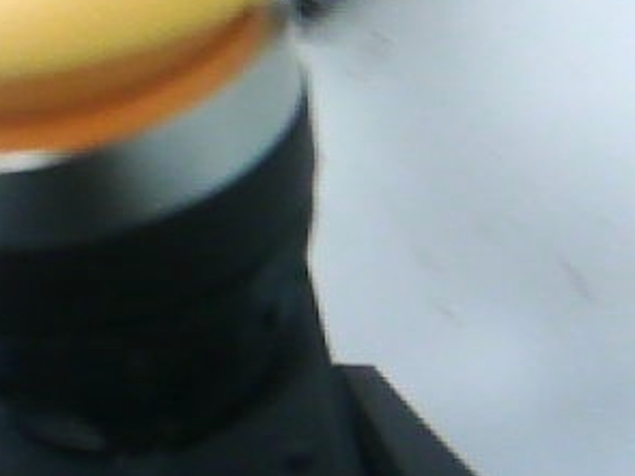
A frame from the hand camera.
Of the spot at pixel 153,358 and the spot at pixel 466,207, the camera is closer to the spot at pixel 153,358.
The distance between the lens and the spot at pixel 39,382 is 7.9 centimeters.
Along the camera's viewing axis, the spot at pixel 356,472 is 8.8 centimeters out.
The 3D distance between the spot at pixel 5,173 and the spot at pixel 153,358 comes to 1.8 centimeters.
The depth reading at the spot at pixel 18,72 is 6.6 centimeters.
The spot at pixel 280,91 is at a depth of 7.5 centimeters.
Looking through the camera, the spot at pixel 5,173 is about 6.8 centimeters away.
